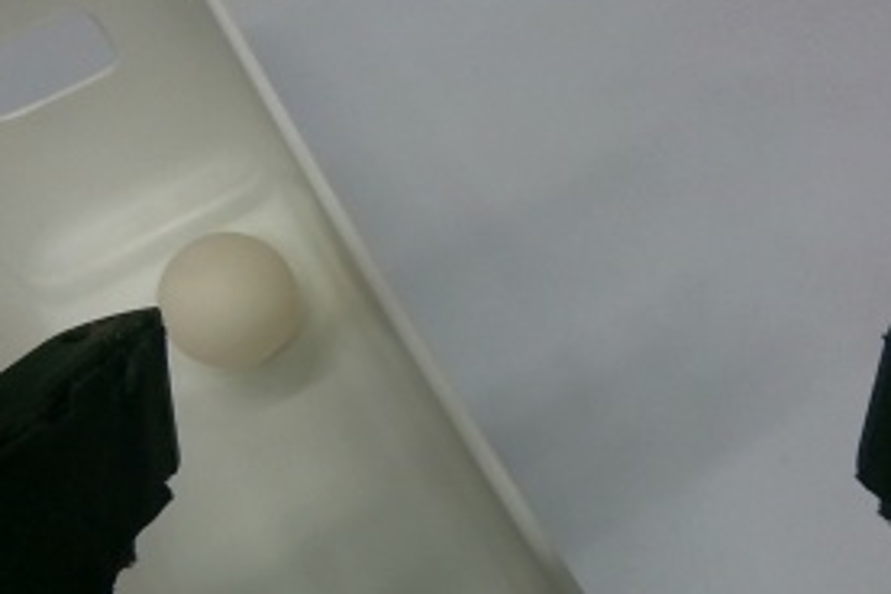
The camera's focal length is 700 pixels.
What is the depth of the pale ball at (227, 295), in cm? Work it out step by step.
True span ~ 3.5 cm
Opposite edges: (200, 241), (261, 362)
Apparent span = sqrt((261 - 200)**2 + (362 - 241)**2) = 136 px
Depth = focal length * true span / apparent span = 700 * 3.5 / 136 = 18.0 cm
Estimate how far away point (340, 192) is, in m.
0.244
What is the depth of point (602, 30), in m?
0.265
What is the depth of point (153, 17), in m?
0.189
